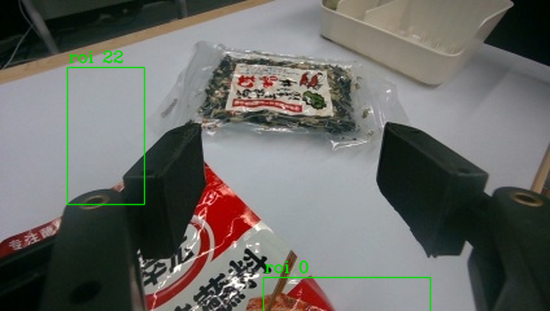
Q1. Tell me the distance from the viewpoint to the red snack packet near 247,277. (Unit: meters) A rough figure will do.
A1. About 0.20 m from the camera.

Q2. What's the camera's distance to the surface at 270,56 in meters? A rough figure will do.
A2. It's roughly 0.40 m from the lens.

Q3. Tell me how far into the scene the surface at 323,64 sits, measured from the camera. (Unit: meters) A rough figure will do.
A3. The camera is 0.39 m from the surface at 323,64.

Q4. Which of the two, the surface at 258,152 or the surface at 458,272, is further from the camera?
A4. The surface at 258,152 is the farther one.

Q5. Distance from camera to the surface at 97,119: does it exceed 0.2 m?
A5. Yep.

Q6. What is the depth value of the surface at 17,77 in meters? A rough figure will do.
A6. 0.35 m or so.

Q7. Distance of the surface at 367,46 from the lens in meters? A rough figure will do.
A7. About 0.42 m.

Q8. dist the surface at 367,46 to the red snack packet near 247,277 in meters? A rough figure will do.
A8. It comes to 0.37 m.

